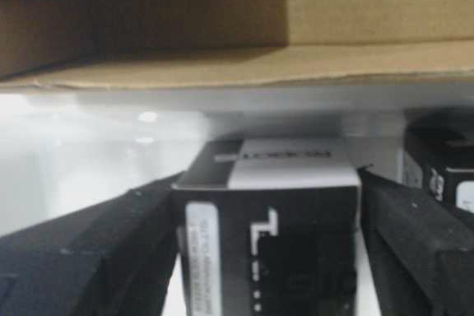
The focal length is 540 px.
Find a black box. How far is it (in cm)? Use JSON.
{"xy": [266, 206], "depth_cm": 13.3}
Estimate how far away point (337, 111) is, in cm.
17.1
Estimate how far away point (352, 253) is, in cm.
13.5
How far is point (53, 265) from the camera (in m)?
0.085
